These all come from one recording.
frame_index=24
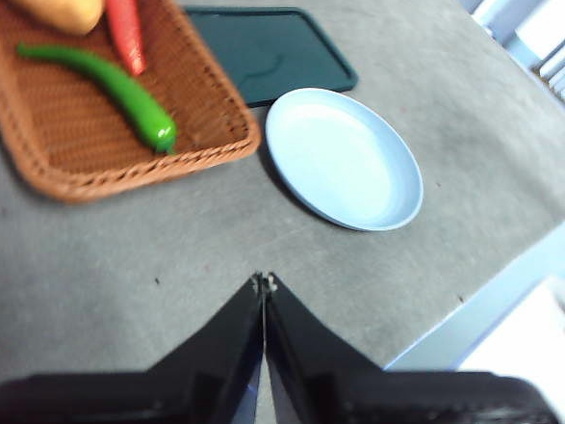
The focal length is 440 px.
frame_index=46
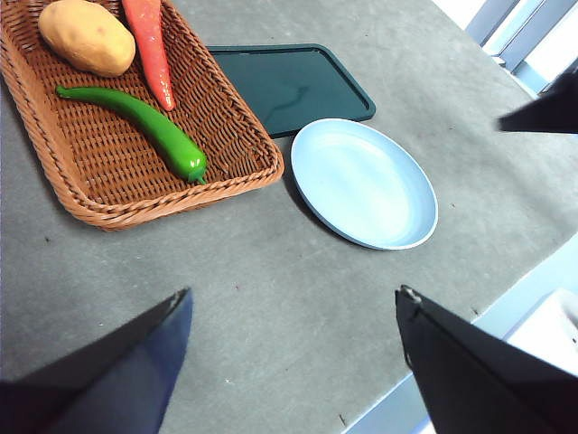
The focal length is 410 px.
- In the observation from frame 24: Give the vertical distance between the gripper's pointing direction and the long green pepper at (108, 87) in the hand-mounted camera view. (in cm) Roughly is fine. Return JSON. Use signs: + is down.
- {"down_cm": -3}
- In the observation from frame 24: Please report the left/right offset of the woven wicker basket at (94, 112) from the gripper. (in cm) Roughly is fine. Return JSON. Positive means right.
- {"right_cm": -15}
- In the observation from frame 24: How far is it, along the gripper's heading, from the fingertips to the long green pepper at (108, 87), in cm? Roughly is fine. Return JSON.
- {"value_cm": 30}
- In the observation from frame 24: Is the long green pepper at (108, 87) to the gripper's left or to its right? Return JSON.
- {"value": "left"}
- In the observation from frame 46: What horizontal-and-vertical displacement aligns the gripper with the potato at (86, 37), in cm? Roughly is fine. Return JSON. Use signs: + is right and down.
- {"right_cm": -20, "down_cm": -9}
